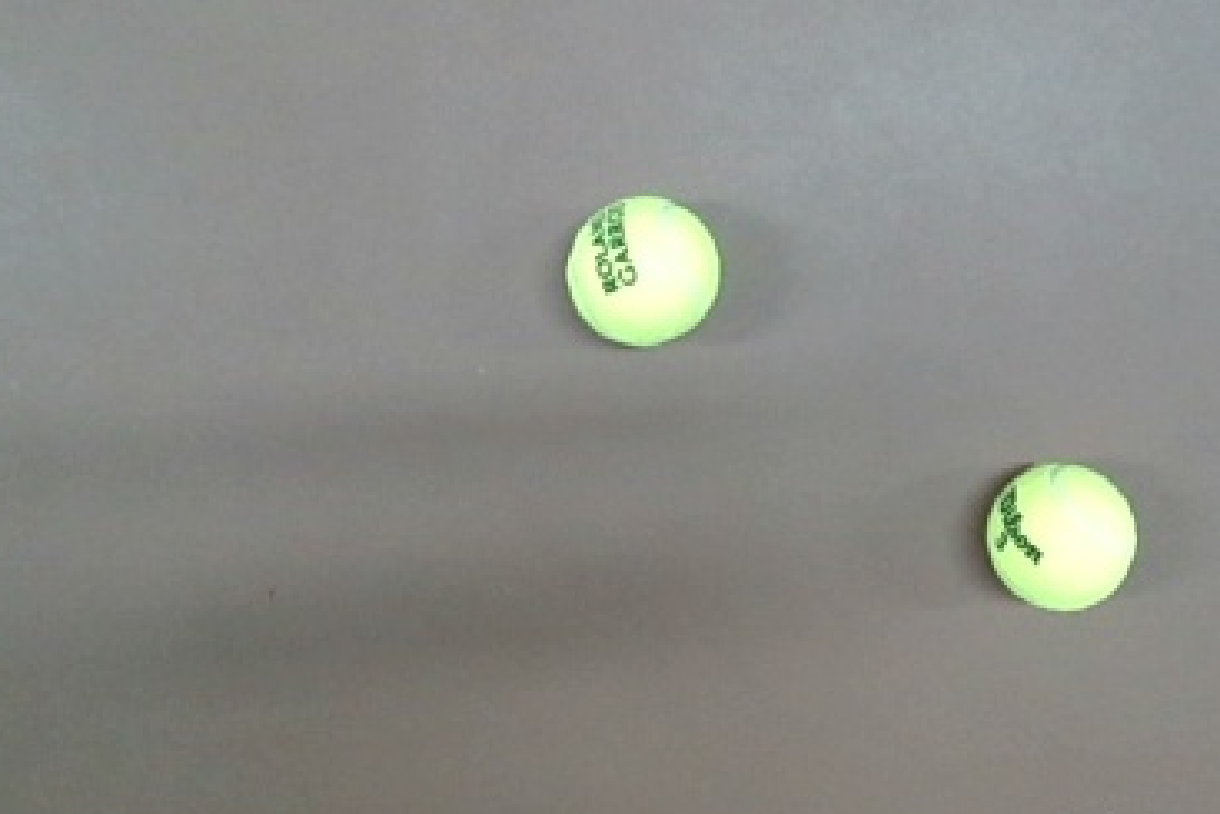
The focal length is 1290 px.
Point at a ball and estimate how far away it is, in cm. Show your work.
Pixel: (639, 270)
Edges: (591, 324), (697, 218)
Size in the image = √((697 - 591)² + (324 - 218)²) = 150 px
Actual size ≈ 6.6 cm
Depth = focal length × actual size / size in the image = 1290 × 6.6 / 150 = 56.8 cm
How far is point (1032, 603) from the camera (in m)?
0.639
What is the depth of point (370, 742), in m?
0.647
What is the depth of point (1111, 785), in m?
0.653
